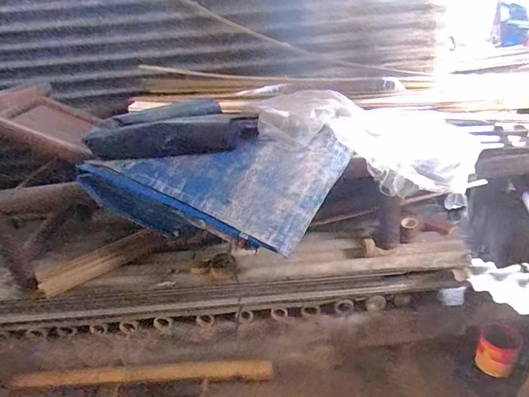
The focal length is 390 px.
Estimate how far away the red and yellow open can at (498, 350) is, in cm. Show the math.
Endpoints: (498, 322), (498, 378)
Real size ≈ 21.8 cm
Size in the image = 378 − 322 = 56 px
Depth = focal length × real size ÷ size in the image = 390 × 21.8 ÷ 56 = 151.8 cm
